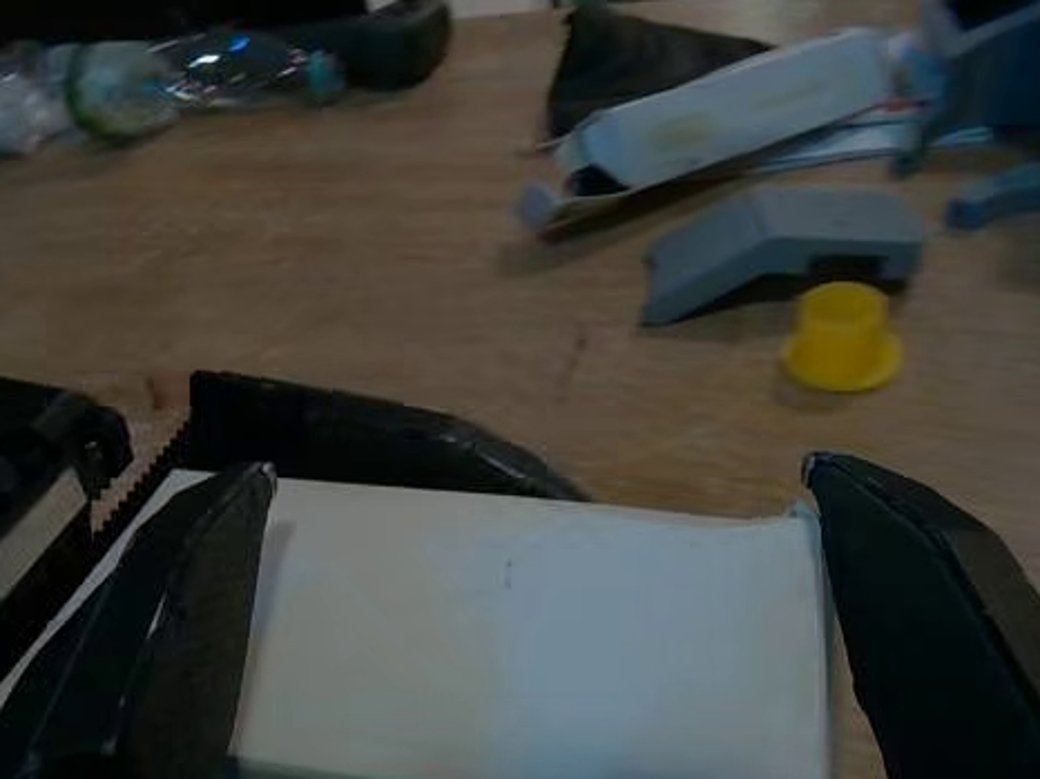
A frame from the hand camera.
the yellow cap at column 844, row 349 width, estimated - 0.9 in.
